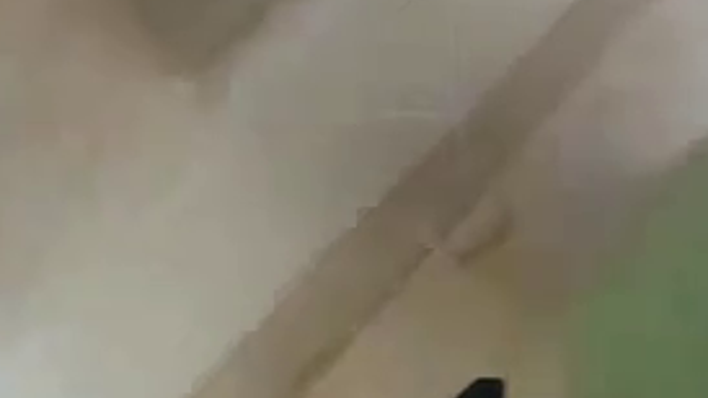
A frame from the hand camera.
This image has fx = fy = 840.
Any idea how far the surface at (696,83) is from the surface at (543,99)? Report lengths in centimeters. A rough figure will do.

Best guess: 3 cm.

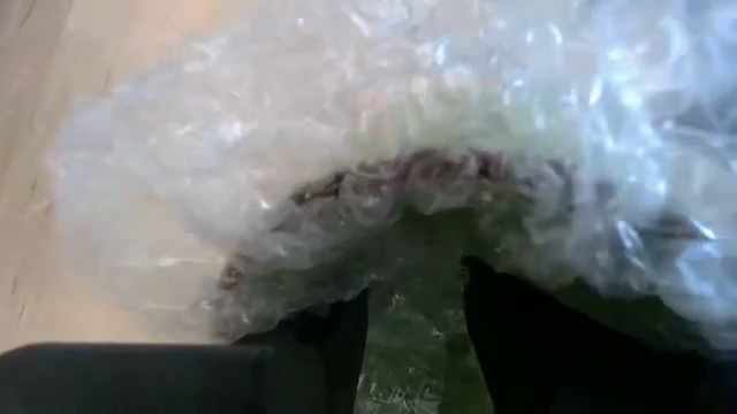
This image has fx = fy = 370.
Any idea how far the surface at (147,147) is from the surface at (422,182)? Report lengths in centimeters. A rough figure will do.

Best guess: 10 cm.

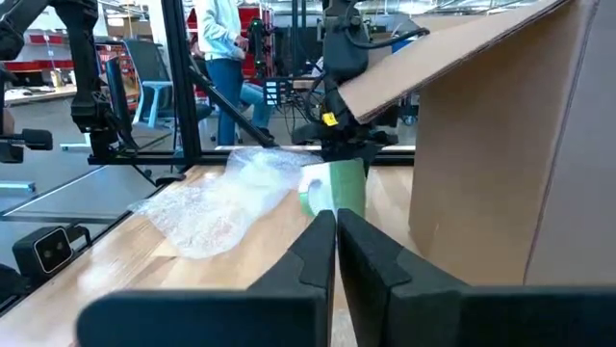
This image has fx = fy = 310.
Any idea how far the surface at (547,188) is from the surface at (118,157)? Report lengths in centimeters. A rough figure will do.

Best guess: 88 cm.

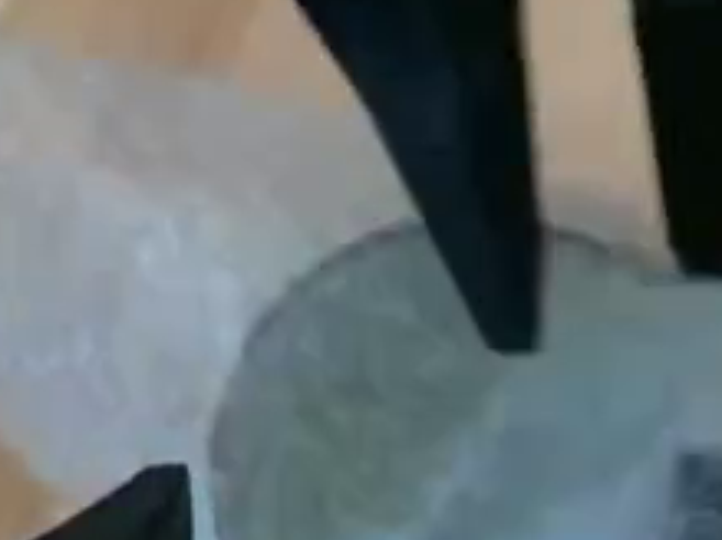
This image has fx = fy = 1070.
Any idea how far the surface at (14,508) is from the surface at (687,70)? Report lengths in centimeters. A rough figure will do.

Best guess: 18 cm.

